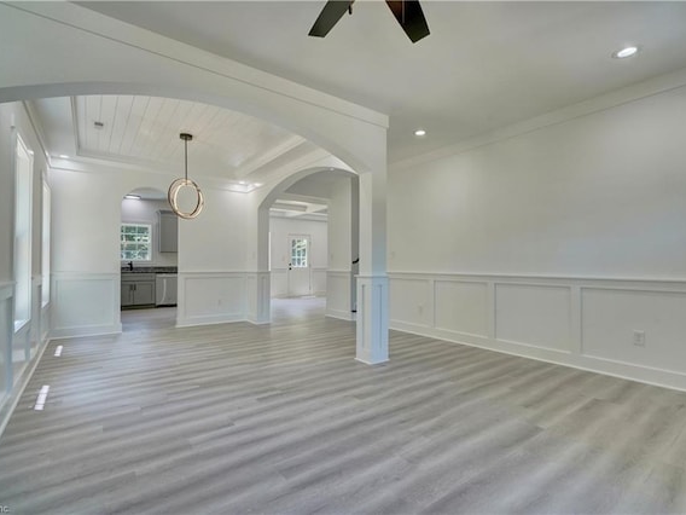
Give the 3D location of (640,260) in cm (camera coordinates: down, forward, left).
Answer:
(3, 309, -270)

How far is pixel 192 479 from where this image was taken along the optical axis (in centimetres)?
172

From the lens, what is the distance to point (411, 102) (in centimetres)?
343

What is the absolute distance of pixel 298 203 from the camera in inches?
393

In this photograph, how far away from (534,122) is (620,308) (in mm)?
2132

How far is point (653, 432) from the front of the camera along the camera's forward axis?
214 cm

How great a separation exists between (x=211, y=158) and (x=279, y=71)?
286cm

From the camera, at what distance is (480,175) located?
14.5 ft

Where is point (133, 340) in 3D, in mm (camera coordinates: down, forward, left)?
(1127, 4865, 2850)

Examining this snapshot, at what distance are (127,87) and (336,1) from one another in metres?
1.59

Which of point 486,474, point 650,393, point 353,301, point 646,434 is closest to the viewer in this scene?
point 486,474

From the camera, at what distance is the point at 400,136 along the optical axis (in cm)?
437

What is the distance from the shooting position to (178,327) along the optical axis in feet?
19.3

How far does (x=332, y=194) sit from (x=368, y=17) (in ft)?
16.7

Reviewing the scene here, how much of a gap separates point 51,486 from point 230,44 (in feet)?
9.17

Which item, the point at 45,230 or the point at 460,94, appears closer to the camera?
the point at 460,94

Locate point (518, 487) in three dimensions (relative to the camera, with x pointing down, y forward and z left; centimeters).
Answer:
(109, 162, -83)

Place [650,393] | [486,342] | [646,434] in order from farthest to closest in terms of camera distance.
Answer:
[486,342] > [650,393] > [646,434]

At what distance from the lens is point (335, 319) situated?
665 centimetres

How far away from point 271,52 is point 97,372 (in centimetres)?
327

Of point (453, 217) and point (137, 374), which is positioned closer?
point (137, 374)

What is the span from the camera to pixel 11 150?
2.52m

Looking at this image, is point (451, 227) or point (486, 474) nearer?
point (486, 474)
